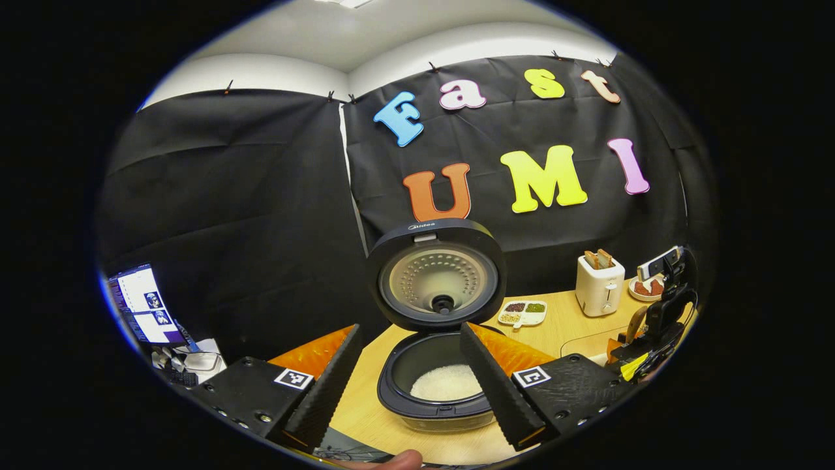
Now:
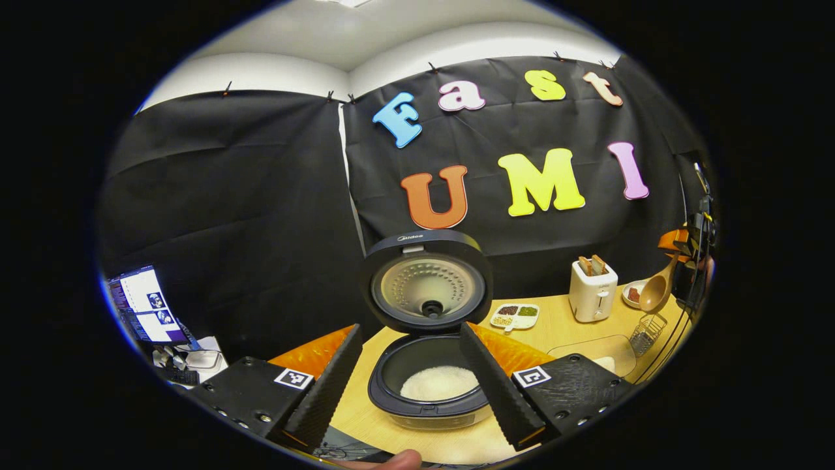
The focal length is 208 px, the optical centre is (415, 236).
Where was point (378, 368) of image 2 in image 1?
[387, 367]
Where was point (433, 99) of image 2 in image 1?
[434, 98]
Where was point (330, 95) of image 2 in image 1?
[331, 95]
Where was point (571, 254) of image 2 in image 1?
[575, 250]
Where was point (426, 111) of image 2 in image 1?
[428, 110]
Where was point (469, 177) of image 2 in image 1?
[472, 175]
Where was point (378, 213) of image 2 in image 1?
[380, 212]
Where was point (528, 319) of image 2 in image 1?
[536, 315]
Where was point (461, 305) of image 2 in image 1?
[473, 299]
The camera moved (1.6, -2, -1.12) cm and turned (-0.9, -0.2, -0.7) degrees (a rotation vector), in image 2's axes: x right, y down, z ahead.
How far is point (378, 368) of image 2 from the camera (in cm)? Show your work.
Match in image 1: (387, 367)
Lens distortion: too large to triangulate
Depth by eye ≈ 28.0 cm
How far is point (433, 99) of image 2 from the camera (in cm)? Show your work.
Match in image 1: (434, 98)
Lens distortion: too large to triangulate
Depth by eye ≈ 81.6 cm
